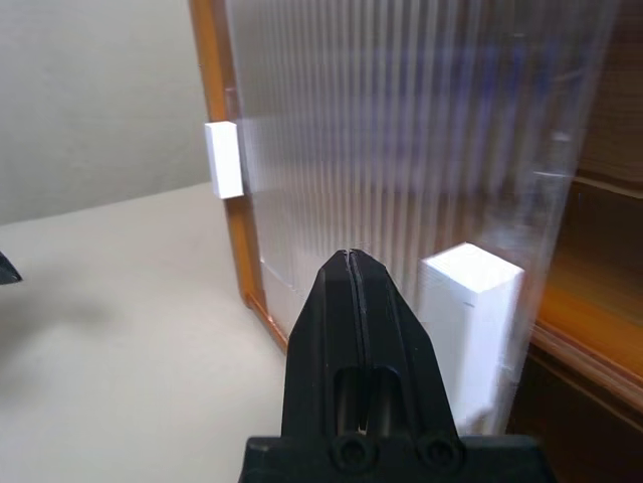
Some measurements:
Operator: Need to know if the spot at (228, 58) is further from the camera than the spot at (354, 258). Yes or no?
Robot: yes
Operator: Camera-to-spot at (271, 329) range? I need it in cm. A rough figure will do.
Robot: I'd estimate 34 cm.
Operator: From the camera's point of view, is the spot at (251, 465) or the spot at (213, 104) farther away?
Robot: My answer is the spot at (213, 104).
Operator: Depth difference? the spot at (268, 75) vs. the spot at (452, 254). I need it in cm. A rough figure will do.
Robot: Around 10 cm deeper.
